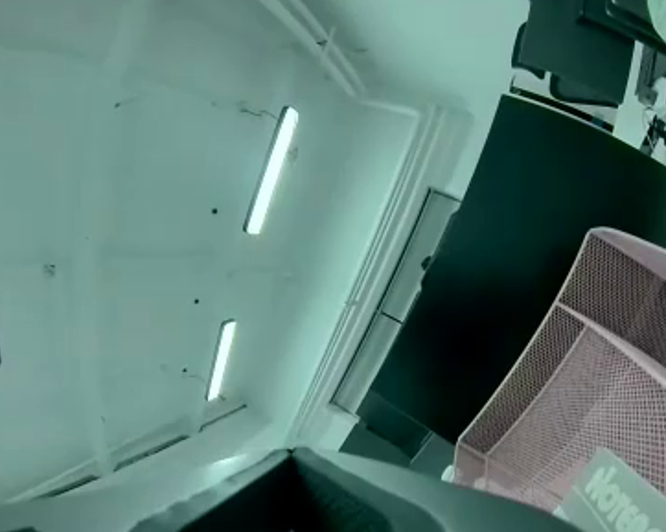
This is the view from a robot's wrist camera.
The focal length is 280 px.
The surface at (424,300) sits 42.2 centimetres from the camera.
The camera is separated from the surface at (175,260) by 237.7 centimetres.
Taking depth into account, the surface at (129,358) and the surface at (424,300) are 290.0 centimetres apart.
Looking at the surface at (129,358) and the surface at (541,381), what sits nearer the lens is the surface at (541,381).
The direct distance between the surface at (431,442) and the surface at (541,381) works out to 40.5 centimetres.
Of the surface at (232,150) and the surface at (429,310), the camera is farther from the surface at (232,150).
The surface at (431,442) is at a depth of 56.7 centimetres.
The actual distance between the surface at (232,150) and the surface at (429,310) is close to 263.6 centimetres.
